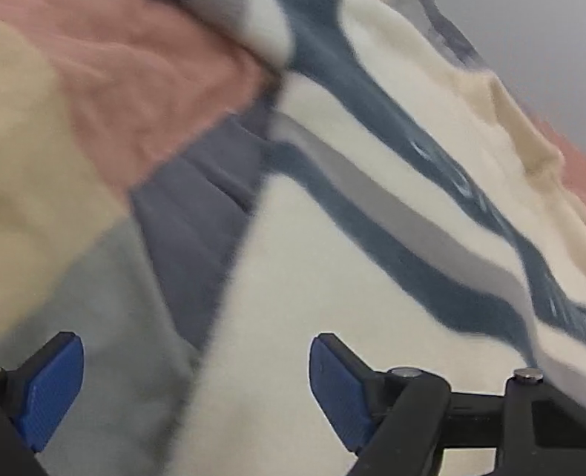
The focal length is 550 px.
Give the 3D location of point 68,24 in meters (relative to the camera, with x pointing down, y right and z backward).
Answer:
(-0.098, -0.099, -0.226)

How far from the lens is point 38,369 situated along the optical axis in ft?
0.346

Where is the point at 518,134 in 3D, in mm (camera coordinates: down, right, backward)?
(-109, 249, -570)

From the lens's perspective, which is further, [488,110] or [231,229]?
[488,110]

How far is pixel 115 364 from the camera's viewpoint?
7.29 inches

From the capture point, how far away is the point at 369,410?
0.108 metres

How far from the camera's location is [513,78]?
5.163 ft

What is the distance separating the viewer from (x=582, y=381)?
38.2cm

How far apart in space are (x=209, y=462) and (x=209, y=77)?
0.215m

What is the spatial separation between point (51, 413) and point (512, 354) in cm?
27.4

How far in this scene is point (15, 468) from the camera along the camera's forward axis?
65 mm

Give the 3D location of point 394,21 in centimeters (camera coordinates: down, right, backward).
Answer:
(-19.9, 10.0, -49.1)

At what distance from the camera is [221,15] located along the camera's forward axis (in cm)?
32.0

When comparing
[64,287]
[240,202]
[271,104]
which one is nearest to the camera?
[64,287]

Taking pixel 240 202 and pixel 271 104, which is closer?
pixel 240 202

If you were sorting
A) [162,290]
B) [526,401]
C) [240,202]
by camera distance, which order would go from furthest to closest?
1. [240,202]
2. [162,290]
3. [526,401]

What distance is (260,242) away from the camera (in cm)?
25.3

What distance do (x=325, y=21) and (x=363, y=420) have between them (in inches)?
14.18

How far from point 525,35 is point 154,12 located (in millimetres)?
1496

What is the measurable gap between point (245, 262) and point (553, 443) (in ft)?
0.568

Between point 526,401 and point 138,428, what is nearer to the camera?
point 526,401

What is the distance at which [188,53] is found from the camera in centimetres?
31.2

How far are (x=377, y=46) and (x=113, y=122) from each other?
29.6cm
